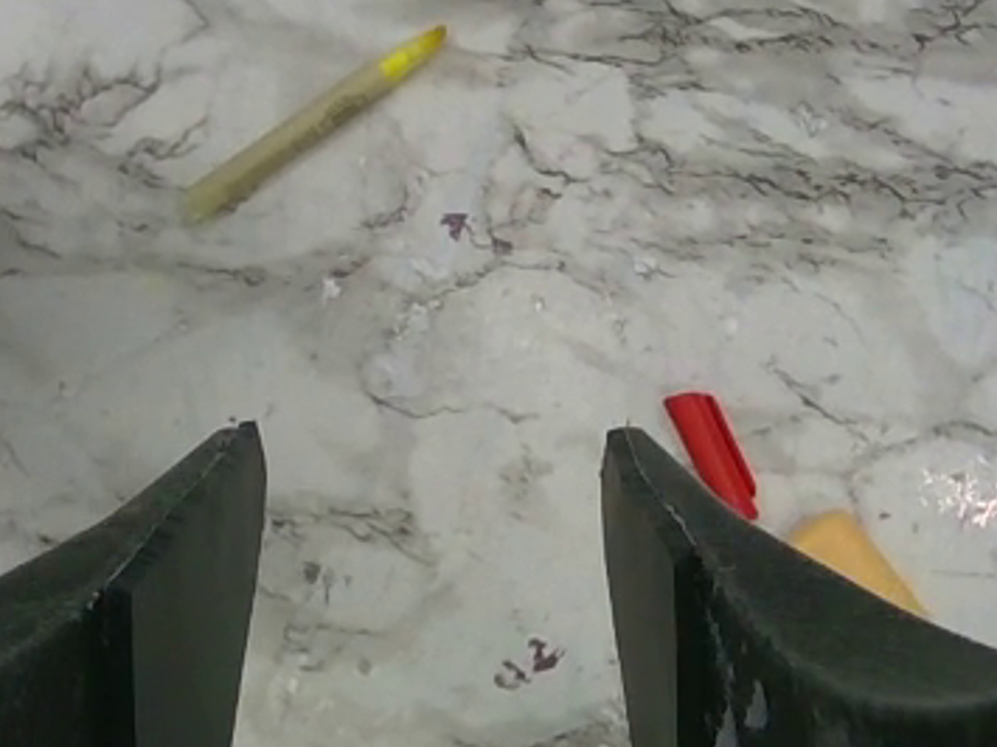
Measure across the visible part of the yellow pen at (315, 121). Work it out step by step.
True span ≈ 10.6 cm
Endpoints: (185, 215), (445, 29)
Apparent span = √((445 − 185)² + (215 − 29)²) = 320 px
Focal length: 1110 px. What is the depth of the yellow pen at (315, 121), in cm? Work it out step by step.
Distance from the camera = focal length × true span / apparent span = 1110 × 10.6 / 320 = 36.8 cm
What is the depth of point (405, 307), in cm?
35.3
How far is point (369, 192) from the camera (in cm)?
36.3
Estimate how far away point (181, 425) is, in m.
0.359
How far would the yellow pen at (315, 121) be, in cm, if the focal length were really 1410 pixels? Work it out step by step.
Distance from the camera = focal length × true span / apparent span = 1410 × 10.6 / 320 = 46.7 cm
